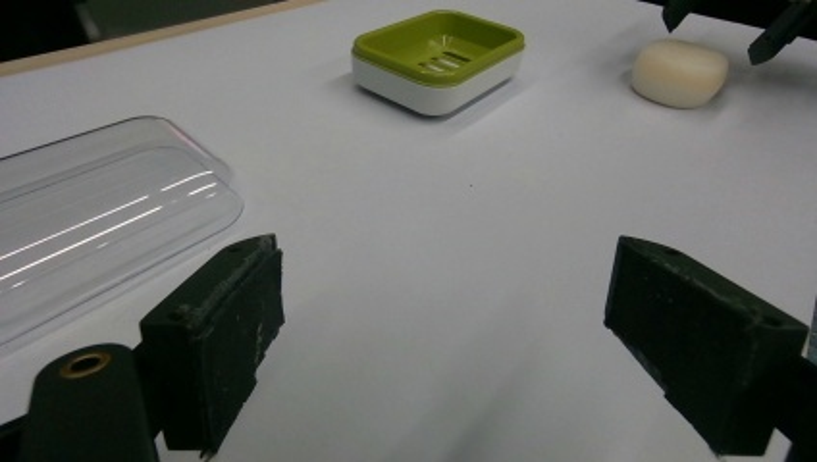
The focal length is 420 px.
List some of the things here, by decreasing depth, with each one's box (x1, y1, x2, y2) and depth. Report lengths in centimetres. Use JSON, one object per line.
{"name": "green and white soap dish", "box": [353, 10, 524, 116], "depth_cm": 35.9}
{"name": "cream soap bar", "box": [632, 38, 728, 108], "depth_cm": 33.3}
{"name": "clear plastic tray", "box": [0, 117, 243, 346], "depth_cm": 21.2}

